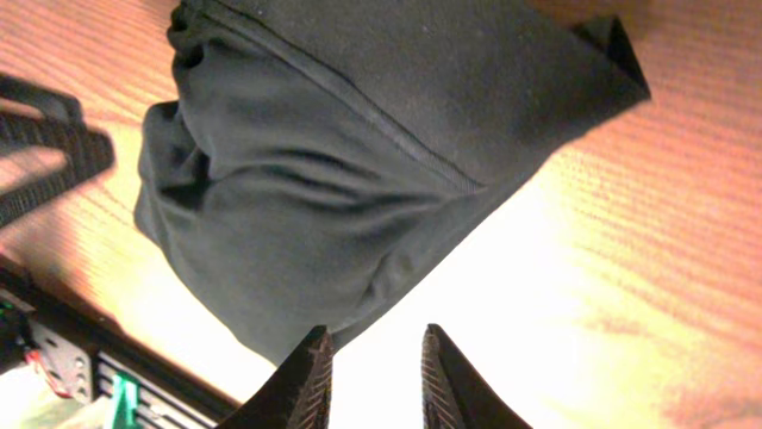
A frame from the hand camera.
(1) The black garment located at column 369, row 117 is the target. How far do I shift sideways and vertically to align? Round it. Don't use digits.
Solution: zero centimetres to the left, then four centimetres up
(2) Robot, how far forward along the gripper's pointing direction is the black garment located at column 369, row 117 from your fingertips? Round it. Don't use digits.
Solution: nine centimetres
